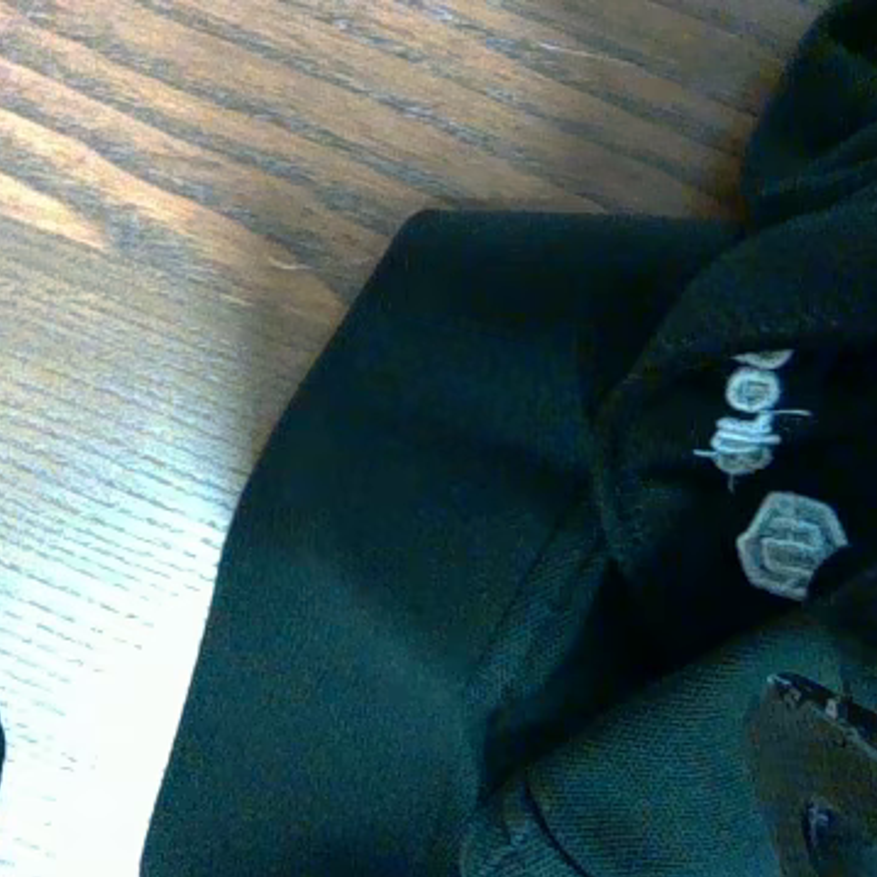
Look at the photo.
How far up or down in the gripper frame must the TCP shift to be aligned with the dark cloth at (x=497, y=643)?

Down by 2.8 cm.

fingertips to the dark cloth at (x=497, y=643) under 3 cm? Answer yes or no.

No.

